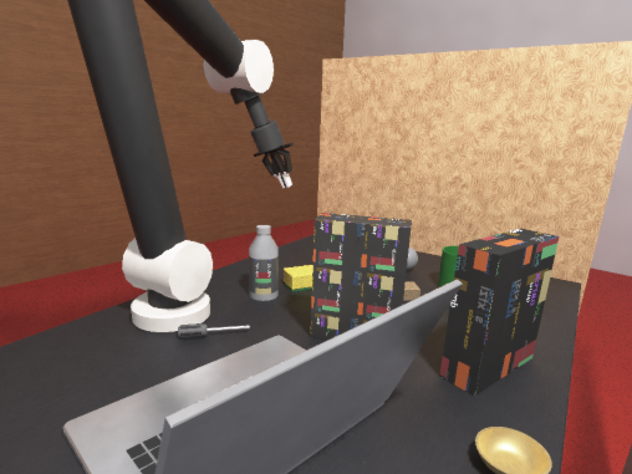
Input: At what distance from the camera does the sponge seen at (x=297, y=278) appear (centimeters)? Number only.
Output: 93.6
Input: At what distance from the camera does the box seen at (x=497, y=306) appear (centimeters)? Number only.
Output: 56.8
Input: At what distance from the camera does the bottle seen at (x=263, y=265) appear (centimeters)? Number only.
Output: 86.9
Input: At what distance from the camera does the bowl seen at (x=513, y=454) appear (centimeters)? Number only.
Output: 48.1
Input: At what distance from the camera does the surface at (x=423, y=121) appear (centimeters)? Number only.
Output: 120.7
